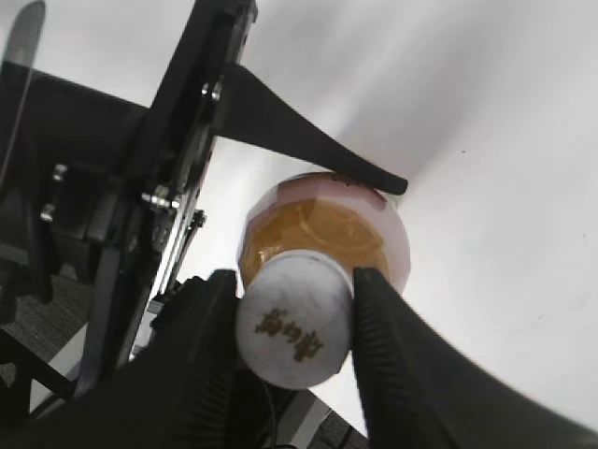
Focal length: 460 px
which farther the spot at (380, 84) vs the white cap near (294, 323): The spot at (380, 84)
the spot at (55, 371) camera range: 43 cm
the spot at (58, 206) depth estimate: 13 cm
camera-to-spot at (514, 326) distance: 32 cm
the white cap near (294, 323) to the spot at (187, 102) dist: 9 cm
distance between the spot at (514, 326) and the spot at (58, 206): 30 cm
the spot at (549, 221) vs the spot at (157, 128) depth delta: 16 cm
the spot at (187, 102) depth value: 16 cm
